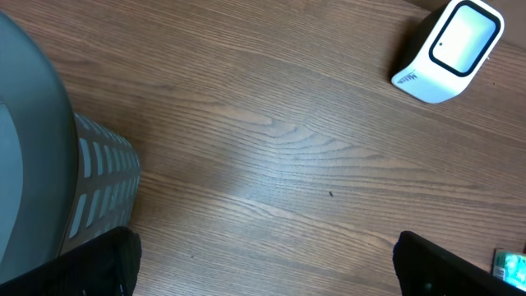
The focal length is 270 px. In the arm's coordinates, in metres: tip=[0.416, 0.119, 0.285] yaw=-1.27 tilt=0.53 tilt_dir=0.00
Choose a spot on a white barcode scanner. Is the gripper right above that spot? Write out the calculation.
White barcode scanner: at (457, 35)
Where the gripper would land: (229, 181)
Offset right in the image ~ 0.300 m
Offset up in the image ~ 0.201 m
Image right, in the arm's axes = (cos(yaw), sin(yaw)) = (cos(-1.27), sin(-1.27)) = (0.296, -0.955)
Image up, in the arm's axes = (-sin(yaw), cos(yaw)) = (0.955, 0.296)
Move = offset right * image right + offset up * image up = 0.300 * (0.296, -0.955) + 0.201 * (0.955, 0.296) = (0.281, -0.227) m
Target = tip + move = (0.416, 0.119) + (0.281, -0.227) = (0.697, -0.108) m
Distance to move = sqrt(0.281**2 + (-0.227)**2) = 0.361 m
Lined up (within 0.02 m)? 0.361 >= 0.02, so no
